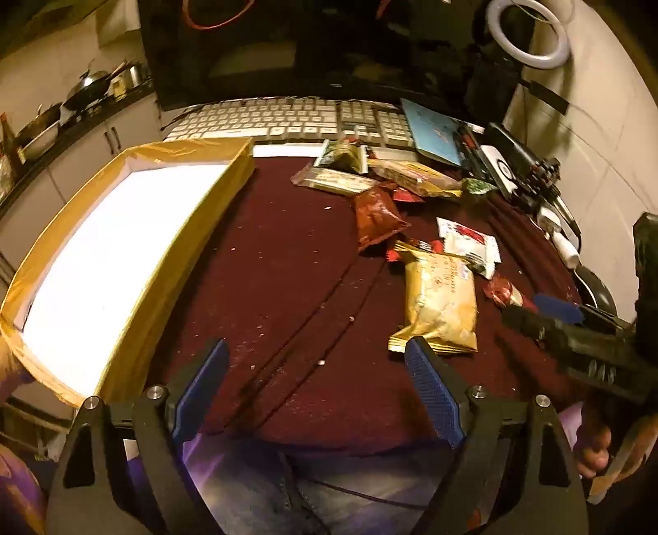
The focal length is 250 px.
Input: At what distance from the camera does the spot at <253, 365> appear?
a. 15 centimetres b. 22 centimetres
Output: a. 15 centimetres
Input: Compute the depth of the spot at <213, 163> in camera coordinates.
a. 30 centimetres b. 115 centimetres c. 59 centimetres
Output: a. 30 centimetres
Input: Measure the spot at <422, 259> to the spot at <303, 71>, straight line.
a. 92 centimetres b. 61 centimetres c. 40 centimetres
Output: c. 40 centimetres
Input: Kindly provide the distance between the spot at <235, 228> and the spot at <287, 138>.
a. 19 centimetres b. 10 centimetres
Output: a. 19 centimetres
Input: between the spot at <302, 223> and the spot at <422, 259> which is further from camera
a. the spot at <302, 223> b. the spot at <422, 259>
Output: a. the spot at <302, 223>
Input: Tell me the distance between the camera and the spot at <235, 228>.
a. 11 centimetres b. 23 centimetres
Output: b. 23 centimetres
